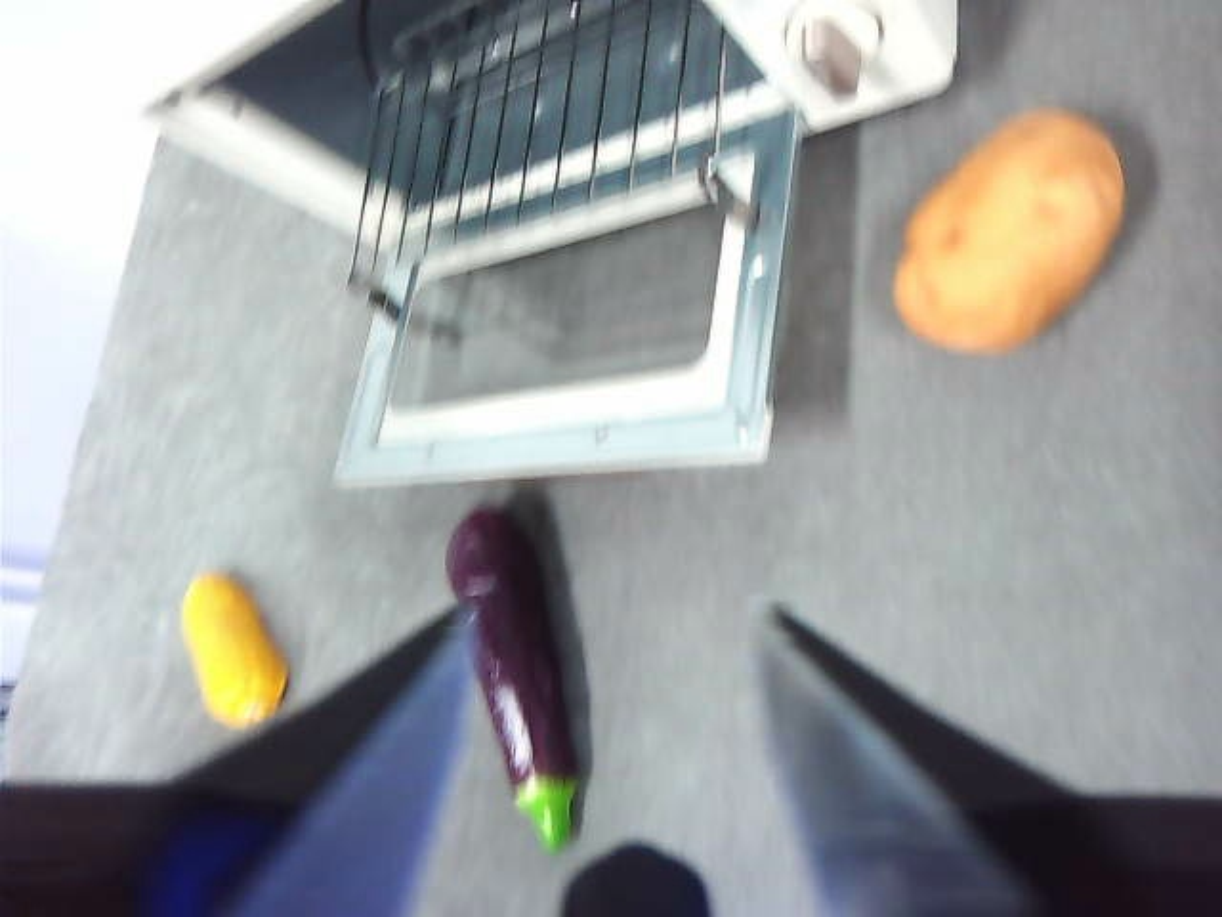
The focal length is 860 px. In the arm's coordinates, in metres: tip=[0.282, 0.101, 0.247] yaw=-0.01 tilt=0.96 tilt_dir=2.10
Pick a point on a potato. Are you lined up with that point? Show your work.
Potato: pixel (1009, 232)
Going straight down, the gripper lands at: (1009, 748)
Offset right in the picture ≈ 0.041 m
Offset up in the picture ≈ 0.166 m
Picture right, in the arm's axes = (cos(yaw), sin(yaw)) = (cos(-0.01), sin(-0.01)) = (1.000, -0.010)
Picture up, in the arm's axes = (-sin(yaw), cos(yaw)) = (0.010, 1.000)
Move = offset right * picture right + offset up * picture up = 0.041 * (1.000, -0.010) + 0.166 * (0.010, 1.000) = (0.043, 0.166) m
Target = tip + move = (0.282, 0.101) + (0.043, 0.166) = (0.325, 0.267) m
Length of the move = sqrt(0.043^2 + 0.166^2) = 0.171 m
Lined up (within 0.02 m)? 0.171 >= 0.02, so no
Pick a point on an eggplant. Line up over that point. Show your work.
Eggplant: pixel (512, 669)
Going straight down, the gripper lands at: (1009, 748)
Offset right in the picture ≈ -0.216 m
Offset up in the picture ≈ 0.042 m
Picture right, in the arm's axes = (cos(yaw), sin(yaw)) = (cos(-0.01), sin(-0.01)) = (1.000, -0.010)
Picture up, in the arm's axes = (-sin(yaw), cos(yaw)) = (0.010, 1.000)
Move = offset right * picture right + offset up * picture up = -0.216 * (1.000, -0.010) + 0.042 * (0.010, 1.000) = (-0.216, 0.044) m
Target = tip + move = (0.282, 0.101) + (-0.216, 0.044) = (0.066, 0.145) m
Length of the move = sqrt((-0.216)^2 + 0.044^2) = 0.220 m
Lined up to begin with (within 0.02 m)? 0.220 >= 0.02, so no
